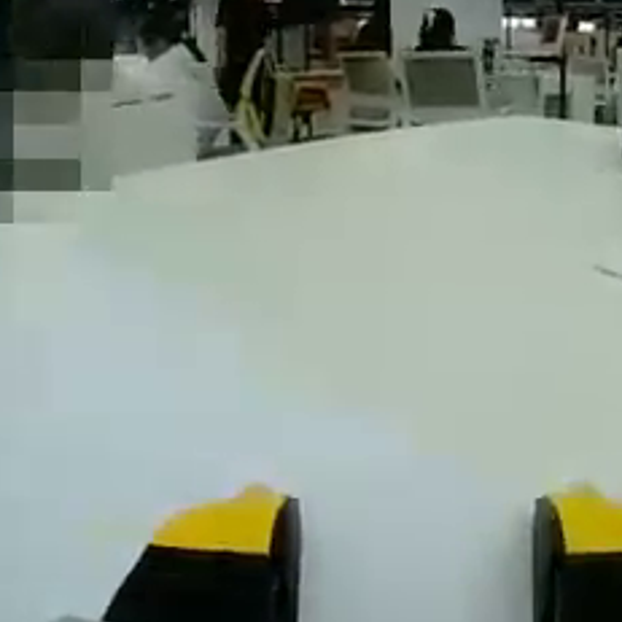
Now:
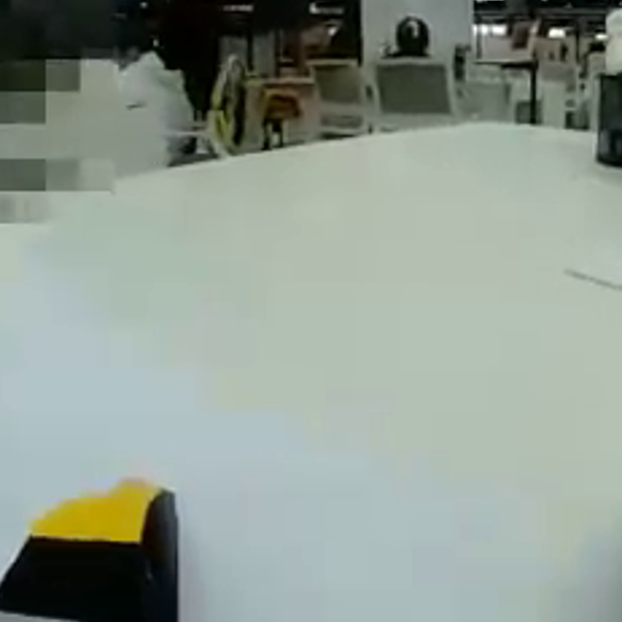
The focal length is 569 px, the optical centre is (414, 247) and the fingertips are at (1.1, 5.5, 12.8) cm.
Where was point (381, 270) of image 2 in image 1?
[417, 263]
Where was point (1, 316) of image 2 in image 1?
[40, 312]
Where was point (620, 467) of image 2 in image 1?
out of view
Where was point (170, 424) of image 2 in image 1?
[212, 419]
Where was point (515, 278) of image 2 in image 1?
[547, 273]
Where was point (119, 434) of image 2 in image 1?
[164, 430]
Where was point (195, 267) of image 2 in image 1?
[232, 262]
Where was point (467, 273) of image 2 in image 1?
[501, 267]
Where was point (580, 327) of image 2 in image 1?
[609, 321]
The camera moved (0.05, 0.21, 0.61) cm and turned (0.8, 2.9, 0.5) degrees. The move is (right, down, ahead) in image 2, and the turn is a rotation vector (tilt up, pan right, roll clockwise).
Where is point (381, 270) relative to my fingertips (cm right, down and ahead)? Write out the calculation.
In image 1: (417, 263)
Lens distortion: small
With the camera's turn undone = (417, 263) rotated by (-0.8, -2.9, -0.5) degrees = (388, 271)
Parallax in x = 388 - 381 = 7 px, too small to triangulate
Depth by eye ~ 27.9 cm
Right of the camera = (x - centre x) * depth / focal length = (381 - 414) * 27.9 / 569 = -1.6 cm
Down from the camera = (y - centre y) * depth / focal length = (270 - 247) * 27.9 / 569 = 1.1 cm
From the fingertips = (right, down, depth) - fingertips = (-1.6, 1.1, 27.9) - (1.1, 5.5, 12.8) = (-2.7, -4.4, 15.1) cm
Between the fingers? no
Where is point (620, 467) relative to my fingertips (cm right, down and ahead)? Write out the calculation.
In image 1: out of view, so can't triangulate
Depth by eye ~ 13.6 cm
Right of the camera ~ 5.5 cm
Down from the camera ~ 5.8 cm
From the fingertips = (right, down, depth) - fingertips = (5.5, 5.8, 13.6) - (1.1, 5.5, 12.8) = (4.4, 0.3, 0.8) cm
Between the fingers? maybe
